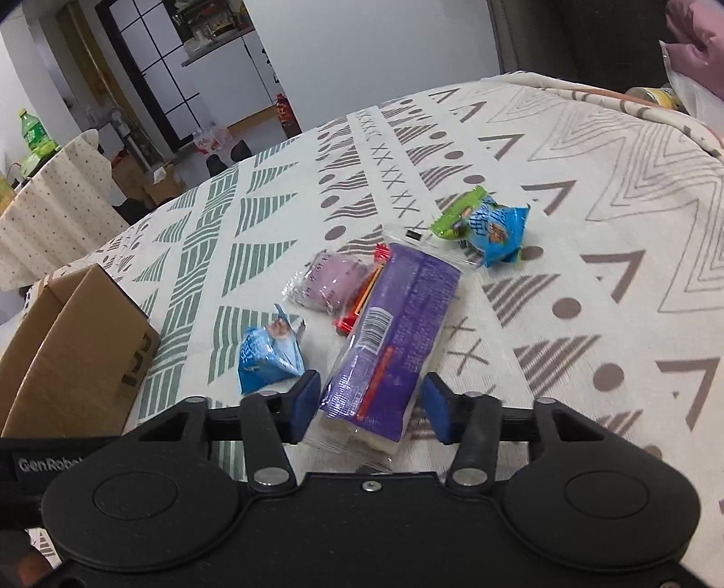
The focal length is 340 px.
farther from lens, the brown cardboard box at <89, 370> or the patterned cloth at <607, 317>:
brown cardboard box
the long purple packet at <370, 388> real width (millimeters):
34
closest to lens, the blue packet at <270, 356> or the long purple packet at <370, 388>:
long purple packet
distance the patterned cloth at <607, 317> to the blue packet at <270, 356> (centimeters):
18.6
